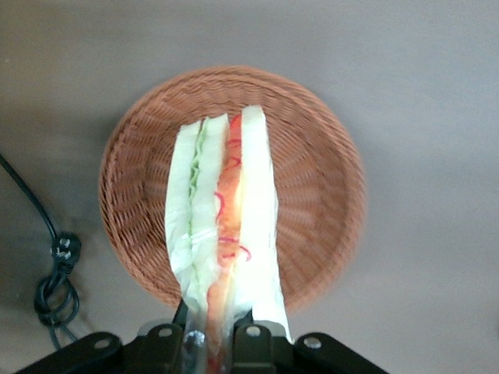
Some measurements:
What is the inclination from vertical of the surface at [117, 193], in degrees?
31 deg.
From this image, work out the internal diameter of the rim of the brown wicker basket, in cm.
27 centimeters.
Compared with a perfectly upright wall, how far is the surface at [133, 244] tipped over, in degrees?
36 deg.
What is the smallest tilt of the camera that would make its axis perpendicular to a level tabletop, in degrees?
14 deg.
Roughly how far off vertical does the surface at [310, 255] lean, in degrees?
40 deg.
